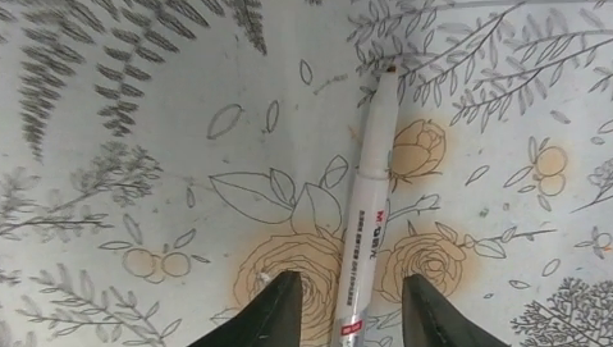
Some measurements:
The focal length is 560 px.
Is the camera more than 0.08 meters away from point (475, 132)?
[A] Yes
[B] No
A

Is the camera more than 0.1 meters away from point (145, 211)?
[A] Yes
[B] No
A

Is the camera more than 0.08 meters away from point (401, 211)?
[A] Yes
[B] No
A

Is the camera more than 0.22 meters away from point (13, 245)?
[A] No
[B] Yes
A

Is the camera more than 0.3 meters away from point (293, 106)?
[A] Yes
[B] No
B

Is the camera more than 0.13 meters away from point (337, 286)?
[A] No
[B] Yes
B

